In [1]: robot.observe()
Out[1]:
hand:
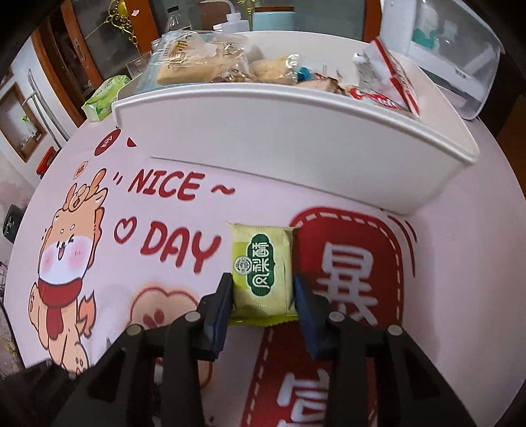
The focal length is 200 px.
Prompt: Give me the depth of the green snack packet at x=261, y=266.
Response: 11.5 centimeters

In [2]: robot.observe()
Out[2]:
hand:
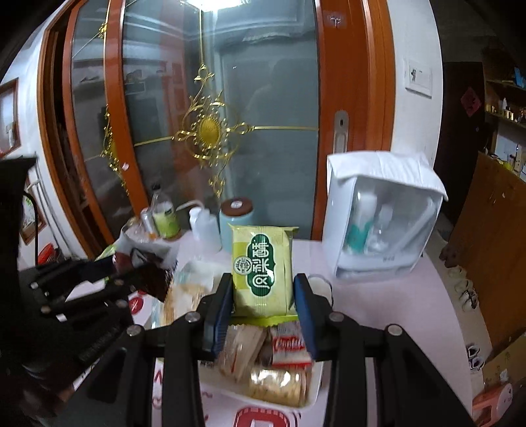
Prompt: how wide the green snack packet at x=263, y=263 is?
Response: 3.5 centimeters

